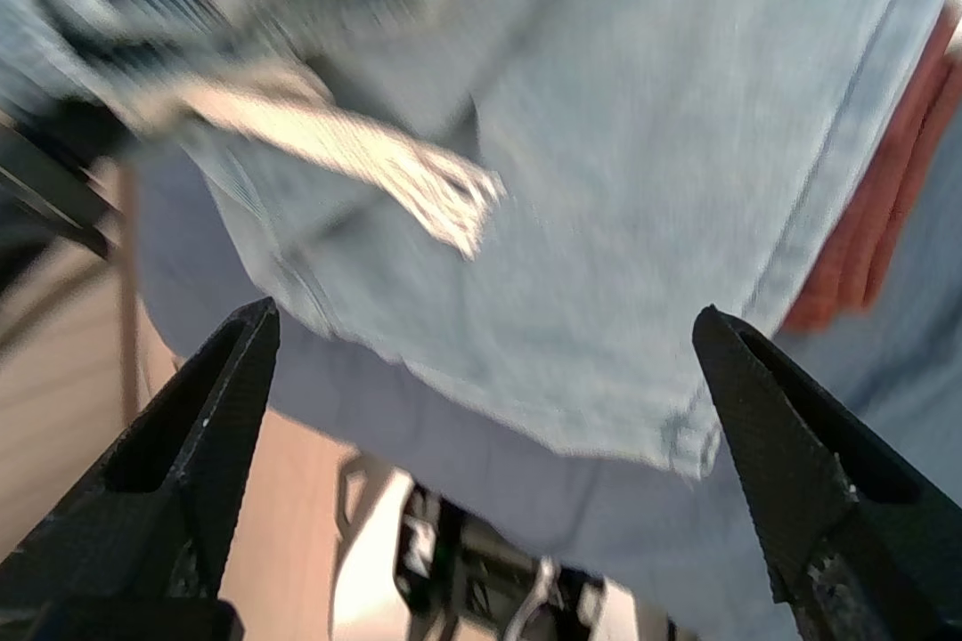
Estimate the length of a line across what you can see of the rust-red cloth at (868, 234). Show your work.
Real size ≈ 12.4 cm
Opposite edges: (820, 329), (958, 60)
Size in the image = √((958 − 820)² + (329 − 60)²) = 302 px
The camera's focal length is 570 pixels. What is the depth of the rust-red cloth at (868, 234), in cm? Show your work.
Distance = focal length × real size ÷ size in the image = 570 × 12.4 ÷ 302 = 23.4 cm
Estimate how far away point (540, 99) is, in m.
0.260
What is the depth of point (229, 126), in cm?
28.1
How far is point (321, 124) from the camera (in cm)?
27.5
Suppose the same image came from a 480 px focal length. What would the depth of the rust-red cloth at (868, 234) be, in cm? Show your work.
Distance = focal length × real size ÷ size in the image = 480 × 12.4 ÷ 302 = 19.7 cm
